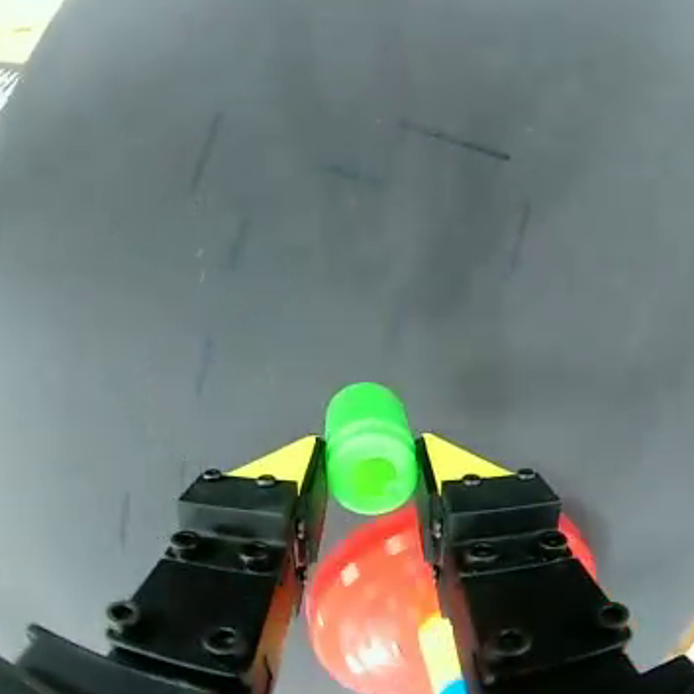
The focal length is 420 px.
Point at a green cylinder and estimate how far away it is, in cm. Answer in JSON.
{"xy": [371, 444], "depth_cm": 12.1}
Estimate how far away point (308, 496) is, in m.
0.11
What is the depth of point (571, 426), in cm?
19.8
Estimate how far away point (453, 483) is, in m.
0.10
